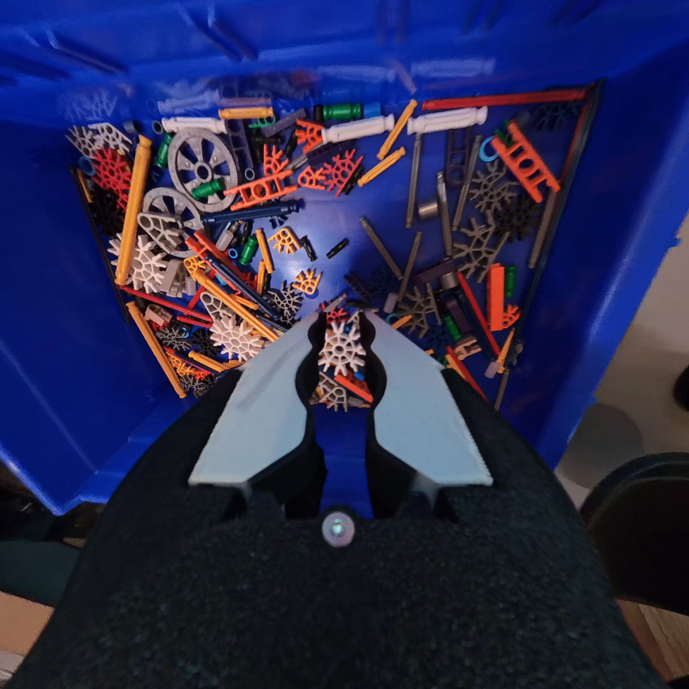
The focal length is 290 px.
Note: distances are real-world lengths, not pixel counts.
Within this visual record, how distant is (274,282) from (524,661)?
18.2 cm

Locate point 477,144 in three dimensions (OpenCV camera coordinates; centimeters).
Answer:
(6.1, -9.1, 13.2)

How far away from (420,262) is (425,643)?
158 mm

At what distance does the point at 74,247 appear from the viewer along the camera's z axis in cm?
16.8

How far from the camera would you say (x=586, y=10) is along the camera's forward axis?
7.5 centimetres

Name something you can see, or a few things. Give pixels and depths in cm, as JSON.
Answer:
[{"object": "blue bin", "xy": [56, 335], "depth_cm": 16.3}, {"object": "white snowflake connector", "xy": [341, 348], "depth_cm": 19.3}]

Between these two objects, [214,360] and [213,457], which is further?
[214,360]

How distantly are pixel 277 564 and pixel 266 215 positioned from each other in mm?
156

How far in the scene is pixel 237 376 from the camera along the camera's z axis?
0.302ft

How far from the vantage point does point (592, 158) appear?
0.123 m

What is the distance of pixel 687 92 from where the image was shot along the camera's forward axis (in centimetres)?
8.6

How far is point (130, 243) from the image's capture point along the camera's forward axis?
17.2cm

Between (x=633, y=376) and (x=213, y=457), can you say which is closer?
(x=213, y=457)

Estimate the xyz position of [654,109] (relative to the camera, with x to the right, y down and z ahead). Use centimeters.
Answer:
(10.3, -7.8, 9.6)

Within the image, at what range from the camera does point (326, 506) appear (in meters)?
0.162

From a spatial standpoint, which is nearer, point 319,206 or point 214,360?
point 319,206

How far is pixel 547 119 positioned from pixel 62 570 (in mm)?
549

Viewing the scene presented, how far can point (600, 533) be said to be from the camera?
0.142m
